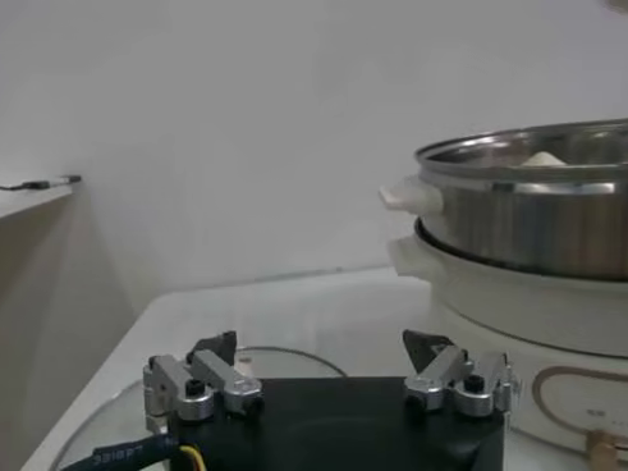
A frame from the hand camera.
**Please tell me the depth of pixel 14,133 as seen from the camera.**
Around 65.1 cm.

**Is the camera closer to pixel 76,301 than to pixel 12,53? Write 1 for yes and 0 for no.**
0

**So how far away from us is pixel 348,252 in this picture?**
Around 72.2 cm.

